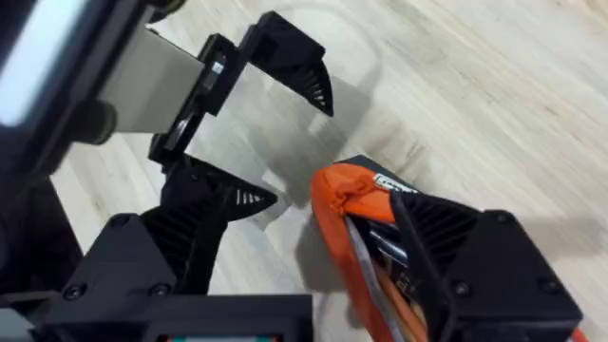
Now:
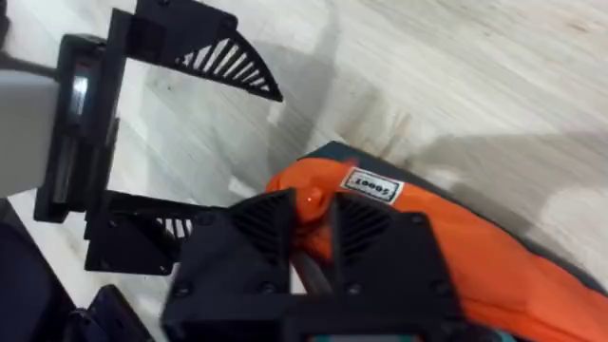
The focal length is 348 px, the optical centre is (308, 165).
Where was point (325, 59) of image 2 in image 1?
[365, 93]
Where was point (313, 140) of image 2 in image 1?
[344, 152]
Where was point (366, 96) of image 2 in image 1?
[392, 127]
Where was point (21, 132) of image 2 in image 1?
[178, 90]
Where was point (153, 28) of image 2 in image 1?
[269, 41]
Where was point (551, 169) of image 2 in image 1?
[519, 205]
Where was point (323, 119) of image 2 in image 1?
[355, 137]
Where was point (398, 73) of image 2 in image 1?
[420, 115]
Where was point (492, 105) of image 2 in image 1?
[485, 152]
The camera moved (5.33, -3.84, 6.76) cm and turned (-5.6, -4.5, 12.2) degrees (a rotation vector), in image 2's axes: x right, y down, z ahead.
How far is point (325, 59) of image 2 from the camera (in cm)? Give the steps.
Same point in image 1: (365, 93)
Lens distortion: small
With the camera's turn undone = (365, 93) rotated by (5.6, 4.5, -12.2) degrees = (374, 42)
Parallax in x = 374 - 325 = 49 px
Pixels from centre = 374 - 308 = 66 px
Depth = (focal length * move right - pixels from centre * move ahead) / parallax = (348 * 5.33 - 66 * 6.76) / 49 = (1854.84 - 446.16) / 49 = 1408.68 / 49 = 28.7 cm
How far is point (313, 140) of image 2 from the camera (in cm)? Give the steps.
Same point in image 1: (344, 152)
Lens distortion: small
With the camera's turn undone = (344, 152) rotated by (5.6, 4.5, -12.2) degrees = (365, 107)
Parallax in x = 365 - 313 = 52 px
Pixels from centre = 365 - 308 = 57 px
Depth = (focal length * move right - pixels from centre * move ahead) / parallax = (348 * 5.33 - 57 * 6.76) / 52 = (1854.84 - 385.32) / 52 = 1469.52 / 52 = 28.3 cm
